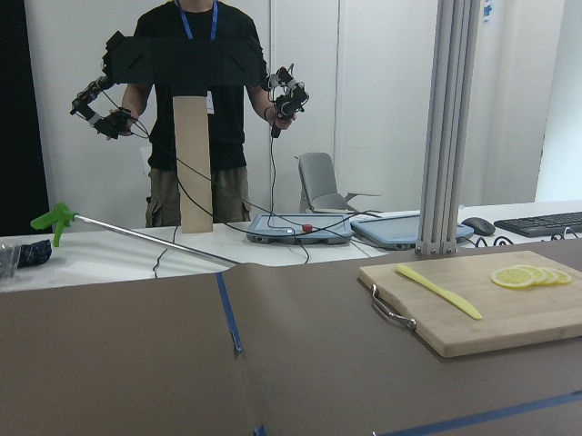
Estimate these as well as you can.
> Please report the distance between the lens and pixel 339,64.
8.4 feet.
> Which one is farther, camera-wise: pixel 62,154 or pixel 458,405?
Pixel 62,154.
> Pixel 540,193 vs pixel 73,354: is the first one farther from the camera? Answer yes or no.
Yes.
